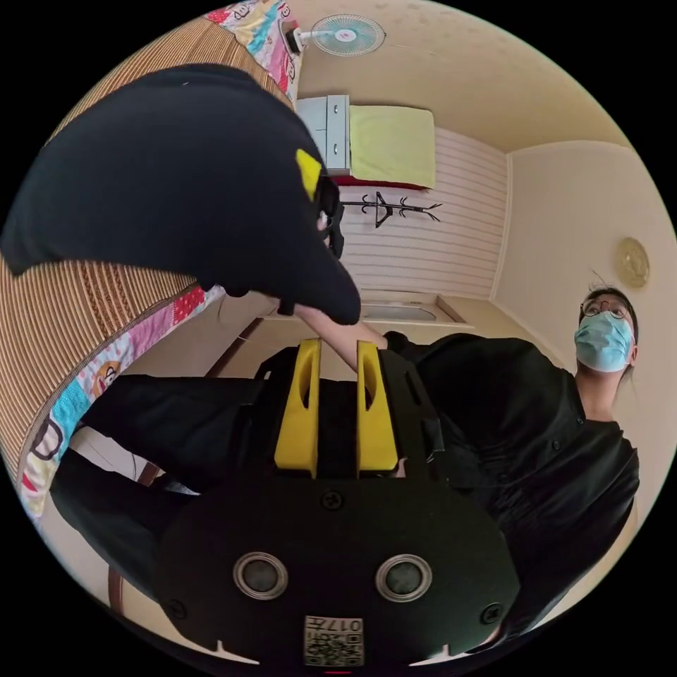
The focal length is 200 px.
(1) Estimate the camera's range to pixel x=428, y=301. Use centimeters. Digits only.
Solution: 225
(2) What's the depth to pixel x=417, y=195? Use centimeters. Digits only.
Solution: 160
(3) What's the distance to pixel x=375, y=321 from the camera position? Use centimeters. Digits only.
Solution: 166
